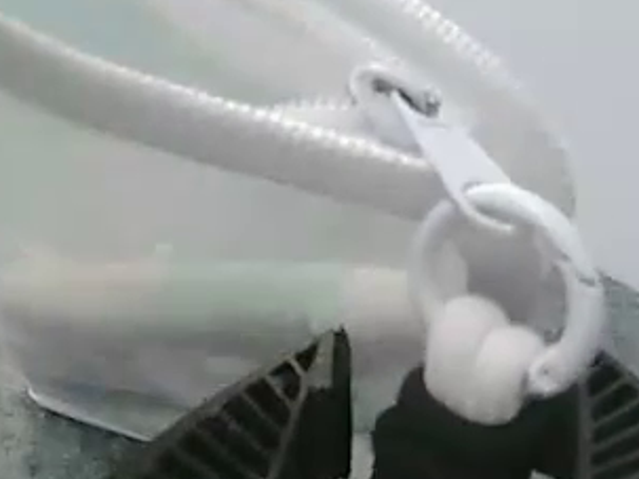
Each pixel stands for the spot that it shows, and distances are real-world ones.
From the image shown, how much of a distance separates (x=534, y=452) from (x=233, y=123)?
2.20 inches

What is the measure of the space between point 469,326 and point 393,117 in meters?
0.028

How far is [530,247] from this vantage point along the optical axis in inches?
4.59

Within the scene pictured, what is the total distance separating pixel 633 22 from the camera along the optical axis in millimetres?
412

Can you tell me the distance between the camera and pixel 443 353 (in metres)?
0.119

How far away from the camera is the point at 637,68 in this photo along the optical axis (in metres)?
0.418

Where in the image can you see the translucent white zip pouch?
(117,188)

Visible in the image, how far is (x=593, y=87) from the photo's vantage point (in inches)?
17.18

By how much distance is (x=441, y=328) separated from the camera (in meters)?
0.121

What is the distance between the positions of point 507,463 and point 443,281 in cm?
2.4

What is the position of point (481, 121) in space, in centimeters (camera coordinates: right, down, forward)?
(2.2, -1.6, 12.7)

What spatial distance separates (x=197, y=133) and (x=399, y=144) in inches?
1.07

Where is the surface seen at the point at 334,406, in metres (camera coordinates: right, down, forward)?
(0.002, 0.021, 0.121)

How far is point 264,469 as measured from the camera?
10.6 cm

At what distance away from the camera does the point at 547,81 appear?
453 mm
